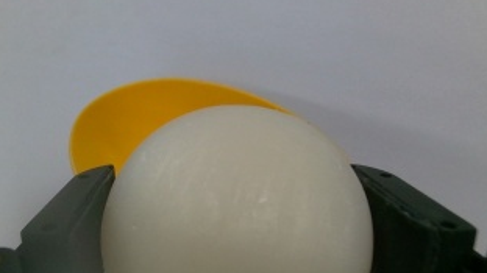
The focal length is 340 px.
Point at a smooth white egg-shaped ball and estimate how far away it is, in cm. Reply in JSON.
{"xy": [236, 220], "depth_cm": 7.0}
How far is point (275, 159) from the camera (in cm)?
7.6
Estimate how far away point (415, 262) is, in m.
0.070
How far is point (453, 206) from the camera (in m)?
0.167
